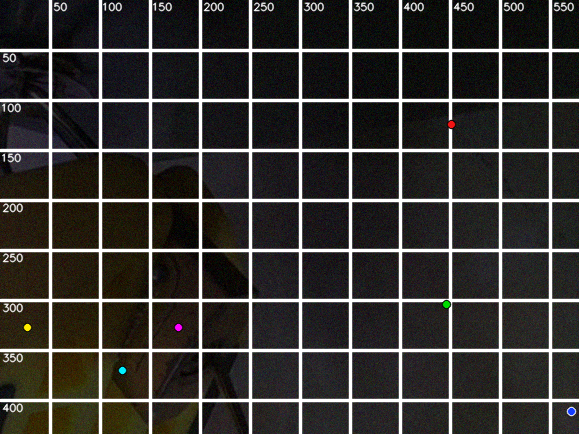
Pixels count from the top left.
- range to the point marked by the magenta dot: 10 centimeters.
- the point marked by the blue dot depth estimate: 13 centimeters.
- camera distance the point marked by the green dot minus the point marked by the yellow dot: 8 centimeters.
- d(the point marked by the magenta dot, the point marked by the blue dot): 9 centimeters.
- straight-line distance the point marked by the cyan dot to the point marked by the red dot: 10 centimeters.
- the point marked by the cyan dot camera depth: 10 centimeters.
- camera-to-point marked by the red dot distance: 16 centimeters.
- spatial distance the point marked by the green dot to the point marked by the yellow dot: 11 centimeters.
